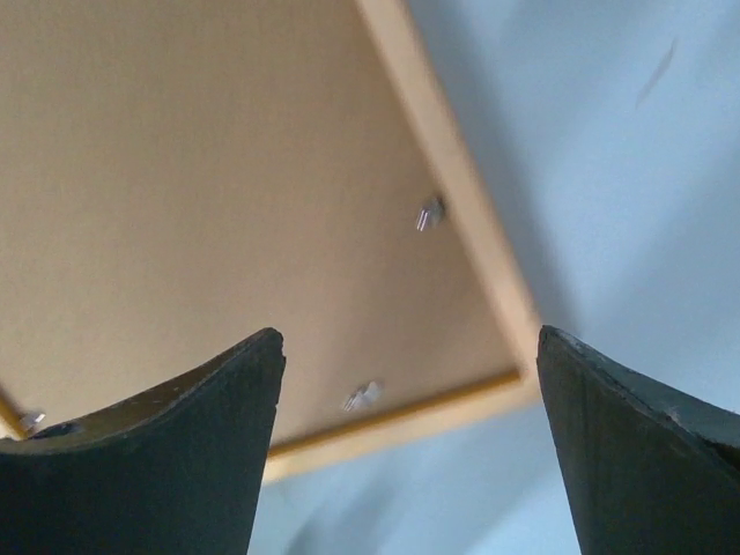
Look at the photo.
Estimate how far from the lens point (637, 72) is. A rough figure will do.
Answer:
0.19 m
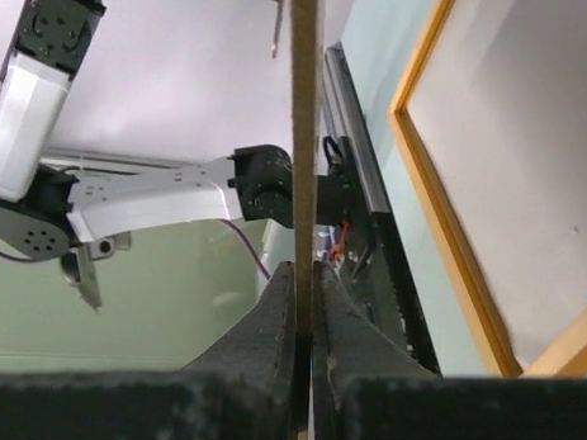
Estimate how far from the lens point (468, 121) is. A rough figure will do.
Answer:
0.43 m
